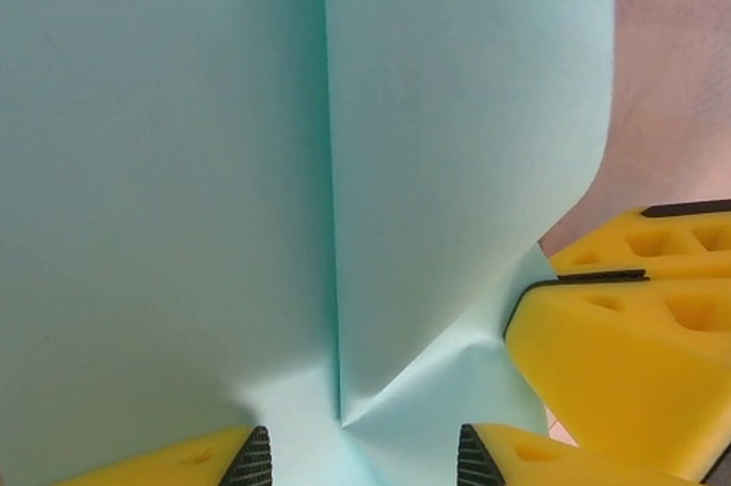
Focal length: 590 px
How far must the end effector travel sideways and vertically to aim directly at the turquoise paper sheet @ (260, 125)? Round it.
Needs 0.01 m to the left and 0.05 m up to point at the turquoise paper sheet.

